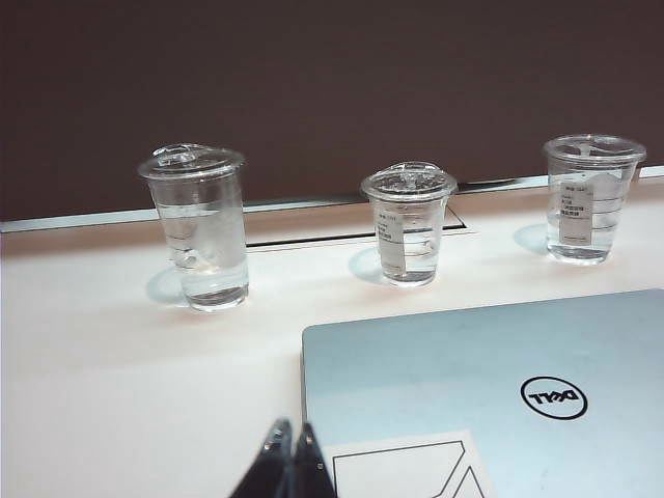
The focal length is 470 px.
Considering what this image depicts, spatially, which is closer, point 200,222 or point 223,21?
point 200,222

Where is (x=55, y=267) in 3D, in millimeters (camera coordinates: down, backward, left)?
(21, -600, 361)

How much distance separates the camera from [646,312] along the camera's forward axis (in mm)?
393

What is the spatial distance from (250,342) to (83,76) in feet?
1.494

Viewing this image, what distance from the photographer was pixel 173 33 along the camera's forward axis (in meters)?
0.615

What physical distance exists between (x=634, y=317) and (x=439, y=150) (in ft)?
1.306

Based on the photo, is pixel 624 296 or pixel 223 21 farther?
pixel 223 21

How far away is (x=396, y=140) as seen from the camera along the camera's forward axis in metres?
0.704

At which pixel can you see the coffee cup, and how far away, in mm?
(407,222), 454 mm

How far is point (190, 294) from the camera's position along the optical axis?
1.557 feet

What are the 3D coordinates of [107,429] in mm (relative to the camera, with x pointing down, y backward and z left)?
(128, -340, 168)

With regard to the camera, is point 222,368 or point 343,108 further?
point 343,108

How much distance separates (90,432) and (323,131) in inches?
19.20

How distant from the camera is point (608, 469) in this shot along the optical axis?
0.865 feet

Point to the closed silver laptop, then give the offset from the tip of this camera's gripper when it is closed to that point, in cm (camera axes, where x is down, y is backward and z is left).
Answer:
(488, 375), offset (5.2, -24.4, -11.5)

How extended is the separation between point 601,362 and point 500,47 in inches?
19.09

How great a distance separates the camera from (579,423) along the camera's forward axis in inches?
11.56

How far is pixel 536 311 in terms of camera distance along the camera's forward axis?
15.93 inches

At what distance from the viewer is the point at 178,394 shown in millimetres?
369
